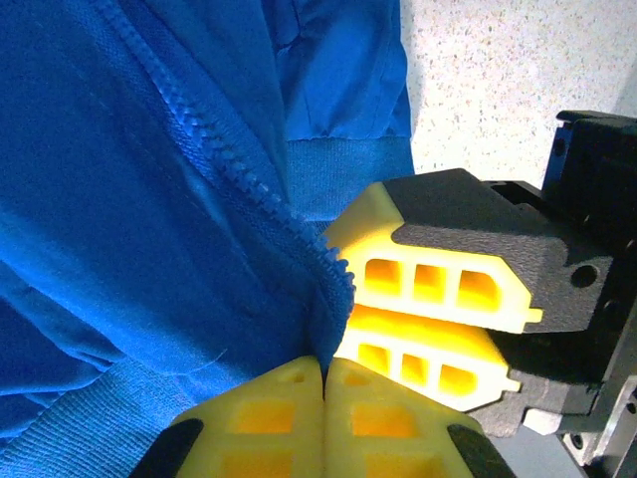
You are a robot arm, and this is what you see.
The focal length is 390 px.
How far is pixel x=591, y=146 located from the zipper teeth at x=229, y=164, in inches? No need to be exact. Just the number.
4

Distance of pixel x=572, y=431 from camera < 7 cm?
No

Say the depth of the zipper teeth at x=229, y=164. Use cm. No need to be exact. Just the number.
9

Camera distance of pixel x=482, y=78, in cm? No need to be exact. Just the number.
29

